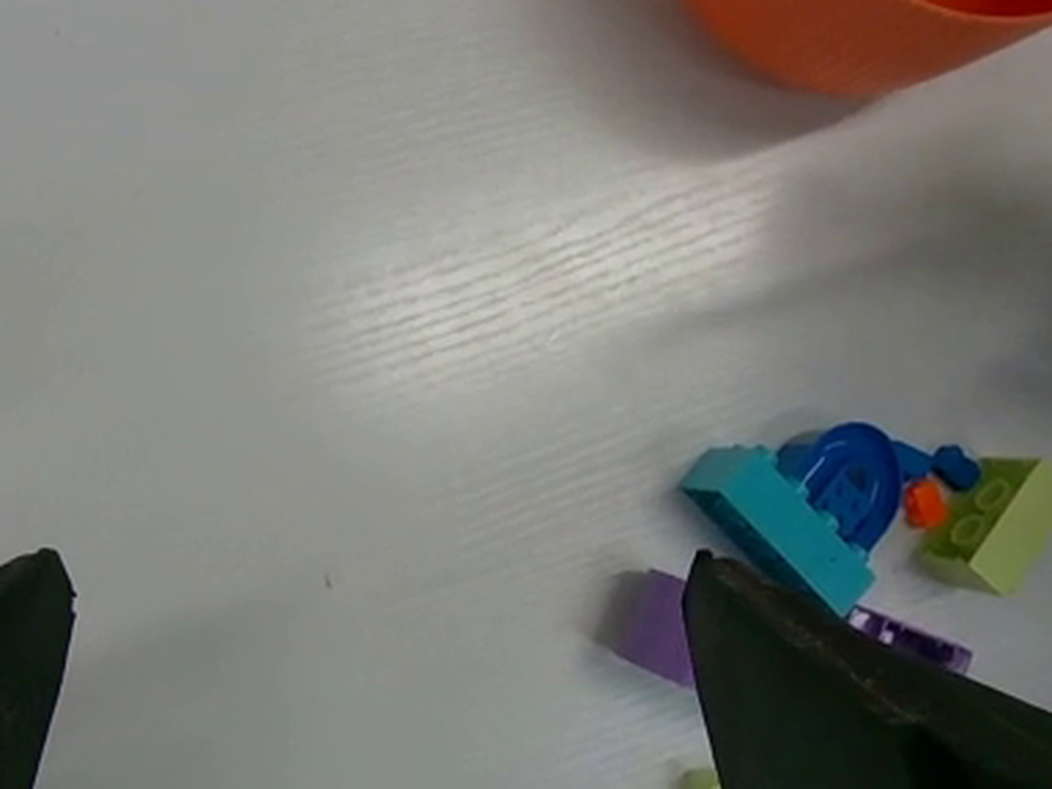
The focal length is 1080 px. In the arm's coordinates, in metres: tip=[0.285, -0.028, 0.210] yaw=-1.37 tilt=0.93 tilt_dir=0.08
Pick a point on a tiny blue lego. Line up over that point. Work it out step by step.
Tiny blue lego: pixel (954, 464)
Where the gripper would land: (294, 530)
Error right in the image ~ 0.241 m
Error up in the image ~ 0.021 m
Image right, in the arm's axes = (cos(yaw), sin(yaw)) = (cos(-1.37), sin(-1.37)) = (0.199, -0.980)
Image up, in the arm's axes = (-sin(yaw), cos(yaw)) = (0.980, 0.199)
Move = error right * image right + error up * image up = 0.241 * (0.199, -0.980) + 0.021 * (0.980, 0.199) = (0.069, -0.232) m
New position = tip + move = (0.285, -0.028) + (0.069, -0.232) = (0.354, -0.260) m
Length of the move = sqrt(0.069**2 + (-0.232)**2) = 0.242 m
Lined up before moving (within 0.02 m)? 0.242 >= 0.02, so no
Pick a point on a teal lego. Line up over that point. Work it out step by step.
Teal lego: pixel (760, 510)
Where the gripper would land: (294, 530)
Error right in the image ~ 0.150 m
Error up in the image ~ 0.005 m
Image right, in the arm's axes = (cos(yaw), sin(yaw)) = (cos(-1.37), sin(-1.37)) = (0.199, -0.980)
Image up, in the arm's axes = (-sin(yaw), cos(yaw)) = (0.980, 0.199)
Move = error right * image right + error up * image up = 0.150 * (0.199, -0.980) + 0.005 * (0.980, 0.199) = (0.035, -0.146) m
New position = tip + move = (0.285, -0.028) + (0.035, -0.146) = (0.320, -0.174) m
Length of the move = sqrt(0.035**2 + (-0.146)**2) = 0.150 m
Lined up before moving (within 0.02 m)? 0.150 >= 0.02, so no
